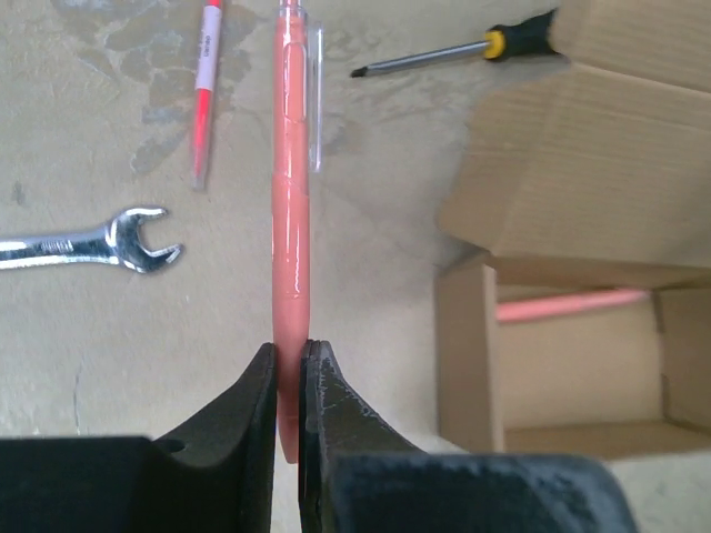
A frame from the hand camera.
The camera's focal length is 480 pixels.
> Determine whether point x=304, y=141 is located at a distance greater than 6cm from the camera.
yes
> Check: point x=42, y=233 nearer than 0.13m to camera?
no
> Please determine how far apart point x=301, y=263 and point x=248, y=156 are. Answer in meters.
0.134m
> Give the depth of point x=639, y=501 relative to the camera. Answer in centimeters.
31.8cm
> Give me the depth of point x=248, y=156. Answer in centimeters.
25.5cm
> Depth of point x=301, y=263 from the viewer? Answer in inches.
5.6in
